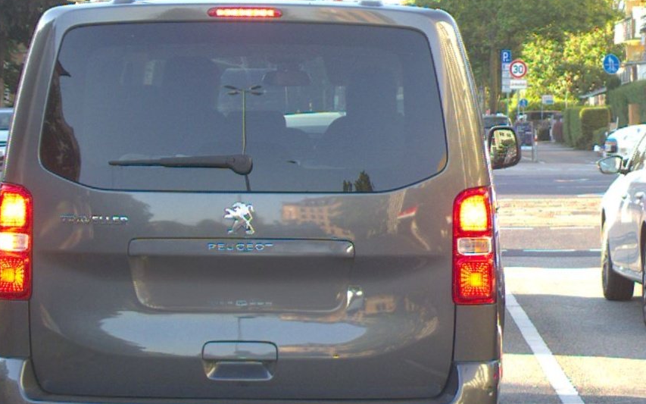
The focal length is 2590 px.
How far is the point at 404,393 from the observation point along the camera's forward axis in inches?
352

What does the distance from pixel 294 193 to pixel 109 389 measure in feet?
3.04

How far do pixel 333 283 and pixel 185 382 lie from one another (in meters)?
0.61

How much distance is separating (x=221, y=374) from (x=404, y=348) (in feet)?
2.09

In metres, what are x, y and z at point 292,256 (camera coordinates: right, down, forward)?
(-0.10, 0.19, 8.90)

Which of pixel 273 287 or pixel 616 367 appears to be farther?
pixel 616 367

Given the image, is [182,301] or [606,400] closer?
[182,301]

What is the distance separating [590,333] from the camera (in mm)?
17300

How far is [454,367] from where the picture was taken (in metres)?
8.93

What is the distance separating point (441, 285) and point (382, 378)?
0.38m

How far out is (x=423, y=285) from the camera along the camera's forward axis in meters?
8.97

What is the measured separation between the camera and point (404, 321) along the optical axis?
8.91 metres

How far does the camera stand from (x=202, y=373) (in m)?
8.94

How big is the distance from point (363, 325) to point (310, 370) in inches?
9.4

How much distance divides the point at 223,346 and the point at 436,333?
736 mm

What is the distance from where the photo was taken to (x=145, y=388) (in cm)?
899

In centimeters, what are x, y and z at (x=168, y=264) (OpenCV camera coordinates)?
(-53, 21, 895)

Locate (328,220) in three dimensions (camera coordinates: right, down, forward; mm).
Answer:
(19, 64, 8894)

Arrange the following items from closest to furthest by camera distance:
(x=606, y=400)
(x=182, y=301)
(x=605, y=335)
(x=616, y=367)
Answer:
1. (x=182, y=301)
2. (x=606, y=400)
3. (x=616, y=367)
4. (x=605, y=335)

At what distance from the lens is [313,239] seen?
890cm

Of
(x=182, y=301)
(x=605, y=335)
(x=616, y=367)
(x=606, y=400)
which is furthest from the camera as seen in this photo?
(x=605, y=335)

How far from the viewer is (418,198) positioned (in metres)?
8.90
